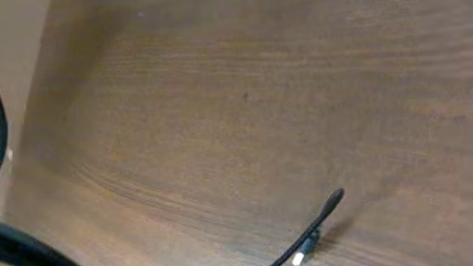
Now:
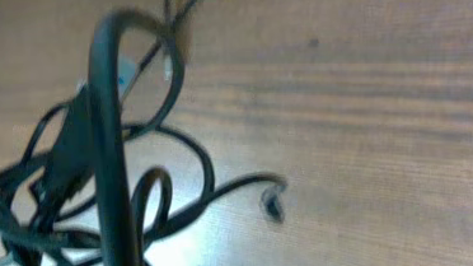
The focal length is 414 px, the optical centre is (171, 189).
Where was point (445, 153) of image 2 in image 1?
out of view
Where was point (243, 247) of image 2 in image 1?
out of view
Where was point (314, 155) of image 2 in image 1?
out of view
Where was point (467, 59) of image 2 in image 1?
out of view
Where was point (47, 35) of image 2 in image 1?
[210, 153]
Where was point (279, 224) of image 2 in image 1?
out of view
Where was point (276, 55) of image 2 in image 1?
out of view
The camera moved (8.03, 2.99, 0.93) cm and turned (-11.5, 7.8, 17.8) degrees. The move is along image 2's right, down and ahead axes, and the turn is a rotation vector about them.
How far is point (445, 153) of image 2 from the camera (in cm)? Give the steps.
In image 1: out of view, so can't triangulate
Depth ≈ 21.6 cm
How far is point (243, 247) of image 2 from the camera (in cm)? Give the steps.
In image 1: out of view, so can't triangulate
Depth ≈ 31.5 cm
